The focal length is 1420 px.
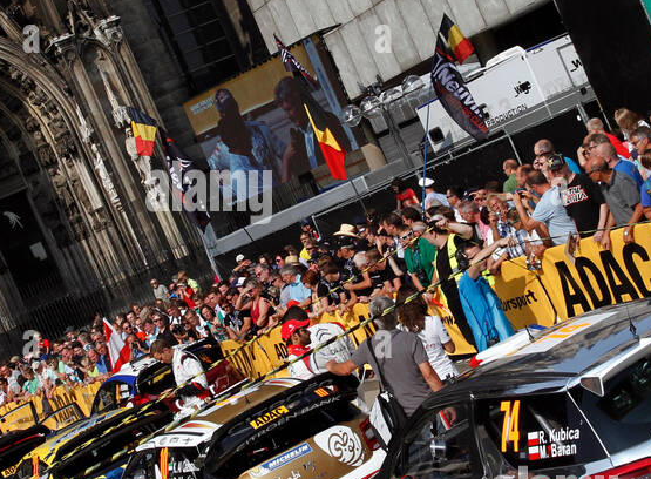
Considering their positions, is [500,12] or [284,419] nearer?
[284,419]

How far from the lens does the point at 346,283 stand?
740 inches

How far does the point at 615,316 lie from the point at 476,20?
28034 millimetres

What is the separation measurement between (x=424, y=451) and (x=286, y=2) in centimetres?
3447

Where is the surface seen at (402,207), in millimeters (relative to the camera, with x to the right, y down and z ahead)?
(1015, -426, 18978)

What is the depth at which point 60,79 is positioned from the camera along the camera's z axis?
127 ft

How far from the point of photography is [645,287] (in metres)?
14.8

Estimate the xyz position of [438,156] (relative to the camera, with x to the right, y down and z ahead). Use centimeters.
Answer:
(225, -166, 2890)

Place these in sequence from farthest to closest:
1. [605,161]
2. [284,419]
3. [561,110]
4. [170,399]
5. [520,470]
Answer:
[561,110], [170,399], [605,161], [284,419], [520,470]

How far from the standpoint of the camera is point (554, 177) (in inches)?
615

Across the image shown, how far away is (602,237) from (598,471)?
26.2 feet

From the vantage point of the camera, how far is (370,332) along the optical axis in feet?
52.9

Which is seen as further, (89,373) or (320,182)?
(320,182)

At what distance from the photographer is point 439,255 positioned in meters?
17.3

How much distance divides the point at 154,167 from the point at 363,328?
22.8 m

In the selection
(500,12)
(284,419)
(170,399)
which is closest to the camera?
(284,419)

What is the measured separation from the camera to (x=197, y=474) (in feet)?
37.7

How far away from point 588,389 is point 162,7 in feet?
128

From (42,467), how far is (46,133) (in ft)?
76.3

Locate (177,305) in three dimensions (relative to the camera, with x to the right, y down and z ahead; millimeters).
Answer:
(-3165, 1420, 30319)

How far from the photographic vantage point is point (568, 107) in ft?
90.3

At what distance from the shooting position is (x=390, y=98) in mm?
38480

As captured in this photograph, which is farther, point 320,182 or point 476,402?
point 320,182
